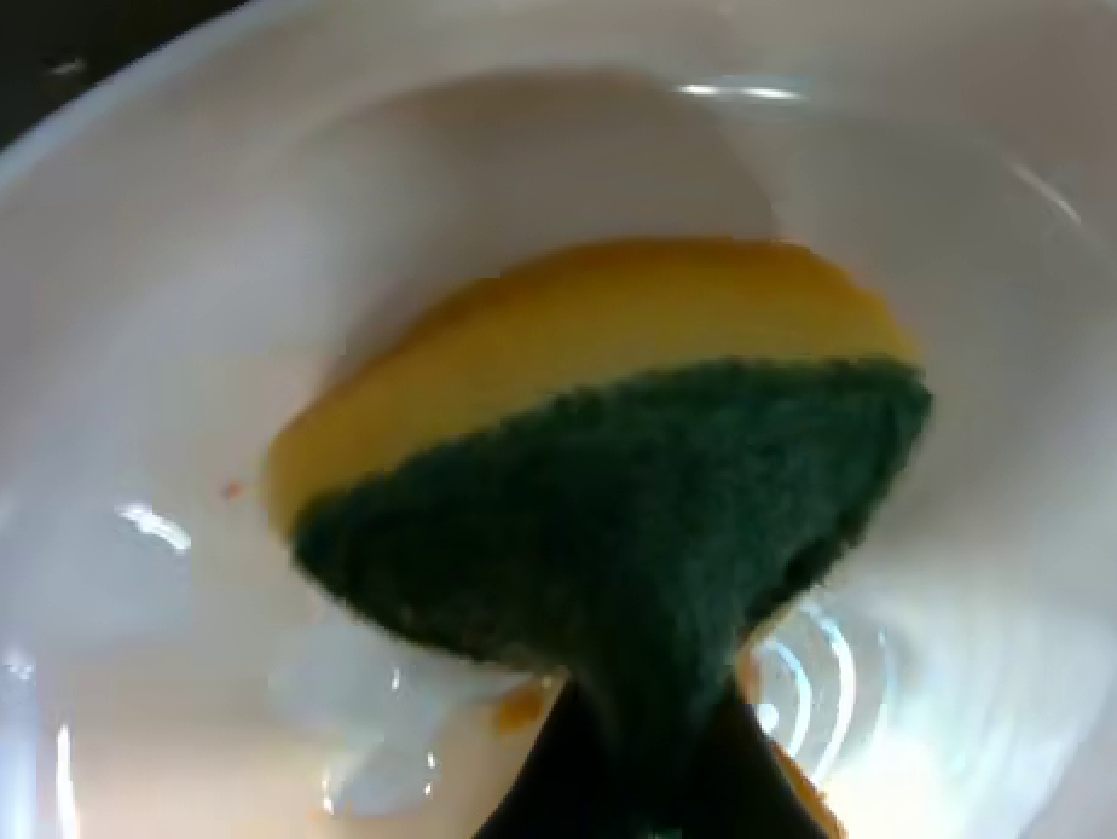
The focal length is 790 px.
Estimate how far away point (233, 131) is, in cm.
7.2
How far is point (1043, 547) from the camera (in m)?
0.12
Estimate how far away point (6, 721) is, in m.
0.09
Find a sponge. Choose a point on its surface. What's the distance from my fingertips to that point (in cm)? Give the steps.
Where the fingertips would meet: pixel (650, 683), depth: about 9.5 cm
Sponge: pixel (576, 487), depth: about 7.6 cm
Ahead = object depth - fingertip depth = 7.6 - 9.5 = -1.9 cm
Right of the fingertips: about -0.7 cm
Down from the fingertips: about -2.6 cm
Total distance = sqrt(ahead^2 + right^2 + down^2) = sqrt((-1.9)^2 + (-0.7)^2 + (-2.6)^2) = 3.3 cm
